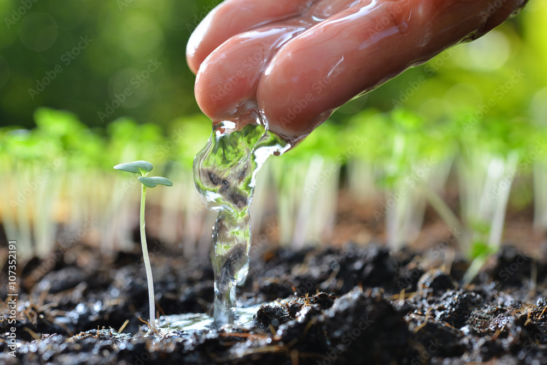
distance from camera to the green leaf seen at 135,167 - 119mm.
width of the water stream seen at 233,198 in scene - 11mm.
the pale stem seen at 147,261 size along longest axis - 31mm.
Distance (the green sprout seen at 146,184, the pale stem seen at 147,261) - 19mm.
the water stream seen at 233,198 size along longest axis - 46mm.
